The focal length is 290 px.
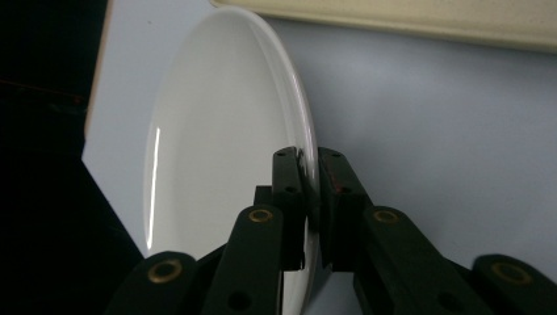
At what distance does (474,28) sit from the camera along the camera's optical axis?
0.330ft

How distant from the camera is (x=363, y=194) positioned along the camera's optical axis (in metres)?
0.075

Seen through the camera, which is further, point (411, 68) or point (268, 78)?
point (268, 78)

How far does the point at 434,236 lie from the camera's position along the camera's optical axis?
108 mm

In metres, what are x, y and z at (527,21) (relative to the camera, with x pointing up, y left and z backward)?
(0.044, -0.080, -0.091)

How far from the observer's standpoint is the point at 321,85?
0.470 ft

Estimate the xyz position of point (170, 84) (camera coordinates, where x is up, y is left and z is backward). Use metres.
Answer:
(0.054, 0.080, -0.209)

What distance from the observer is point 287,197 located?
3.15 inches

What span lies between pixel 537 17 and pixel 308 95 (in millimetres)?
88

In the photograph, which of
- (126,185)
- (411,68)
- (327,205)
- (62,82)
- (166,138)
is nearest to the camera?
(327,205)

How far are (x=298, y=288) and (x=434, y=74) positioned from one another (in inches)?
3.71

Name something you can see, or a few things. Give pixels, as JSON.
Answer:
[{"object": "plate", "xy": [217, 151]}]

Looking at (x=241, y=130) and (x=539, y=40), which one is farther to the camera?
(x=241, y=130)

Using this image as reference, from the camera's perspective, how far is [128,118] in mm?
302

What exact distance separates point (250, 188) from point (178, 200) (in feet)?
0.257

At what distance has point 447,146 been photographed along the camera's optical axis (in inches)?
4.20

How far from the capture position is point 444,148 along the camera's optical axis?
0.351ft
